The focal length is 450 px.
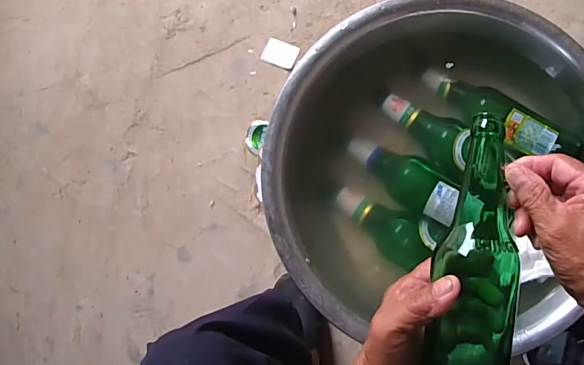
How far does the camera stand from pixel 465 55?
56.7 cm

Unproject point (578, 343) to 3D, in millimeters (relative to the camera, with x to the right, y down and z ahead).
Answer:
(210, 139, 288)

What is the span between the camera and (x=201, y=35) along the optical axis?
902 mm

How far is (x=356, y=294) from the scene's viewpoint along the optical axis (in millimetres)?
522

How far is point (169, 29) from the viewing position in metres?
0.911

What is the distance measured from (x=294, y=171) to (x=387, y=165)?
120 millimetres

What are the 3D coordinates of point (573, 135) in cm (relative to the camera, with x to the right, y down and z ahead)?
(37.1, -5.6, 51.3)

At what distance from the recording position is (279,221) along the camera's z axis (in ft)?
1.720

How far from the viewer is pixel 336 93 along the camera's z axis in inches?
22.04

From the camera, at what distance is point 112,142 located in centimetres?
90.1

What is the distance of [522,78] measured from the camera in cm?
53.2

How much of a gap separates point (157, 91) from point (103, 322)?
1.576 feet

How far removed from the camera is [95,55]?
3.044 feet

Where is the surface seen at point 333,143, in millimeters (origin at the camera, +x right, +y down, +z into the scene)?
(53, -50, 579)
